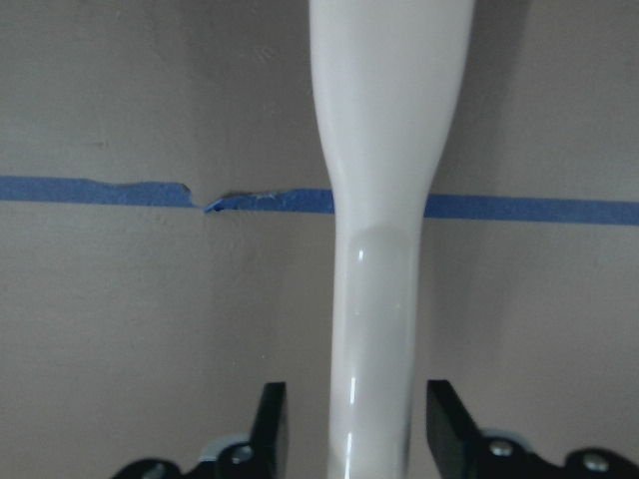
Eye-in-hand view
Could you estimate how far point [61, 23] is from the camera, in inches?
Roughly 6.0 inches.
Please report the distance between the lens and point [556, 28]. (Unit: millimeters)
Roughly 154 millimeters.
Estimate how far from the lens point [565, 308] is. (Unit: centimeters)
Roughly 20.1 centimeters.
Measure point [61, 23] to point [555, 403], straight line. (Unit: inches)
Roughly 10.2 inches.
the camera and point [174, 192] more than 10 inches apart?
No.
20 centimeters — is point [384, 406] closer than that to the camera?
Yes.
